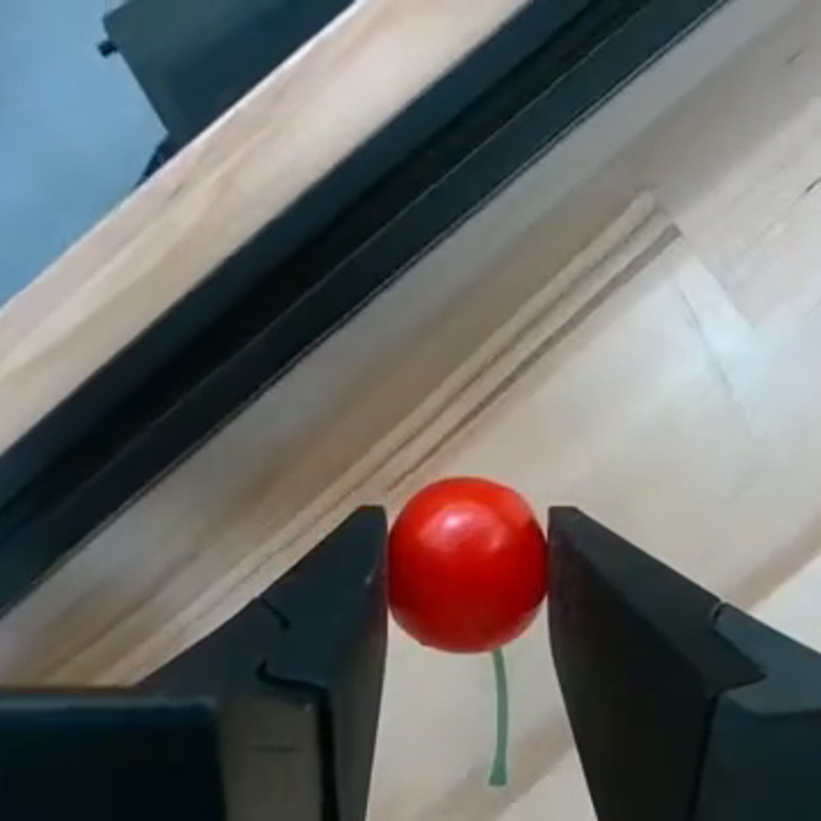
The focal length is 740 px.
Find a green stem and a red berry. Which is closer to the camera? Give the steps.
Green stem: at (500, 753), depth ≈ 14.4 cm
Red berry: at (468, 546), depth ≈ 10.0 cm
Depths: 10.0 < 14.4
Closer: red berry
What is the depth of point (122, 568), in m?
0.138
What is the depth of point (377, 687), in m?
0.086
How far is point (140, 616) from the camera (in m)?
0.139
